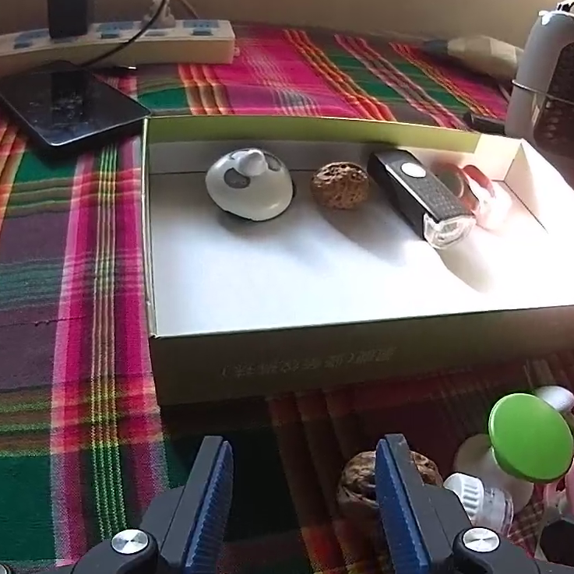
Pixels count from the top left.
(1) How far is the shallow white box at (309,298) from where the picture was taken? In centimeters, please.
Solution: 19.9 centimeters
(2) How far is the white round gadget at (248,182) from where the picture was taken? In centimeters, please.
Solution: 21.8 centimeters
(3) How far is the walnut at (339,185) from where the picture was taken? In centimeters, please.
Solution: 22.5 centimeters
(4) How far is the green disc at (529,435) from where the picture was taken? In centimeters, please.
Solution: 13.8 centimeters
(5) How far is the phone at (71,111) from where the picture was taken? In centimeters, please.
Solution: 26.4 centimeters
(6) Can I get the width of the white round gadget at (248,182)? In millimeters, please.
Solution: 43 millimeters
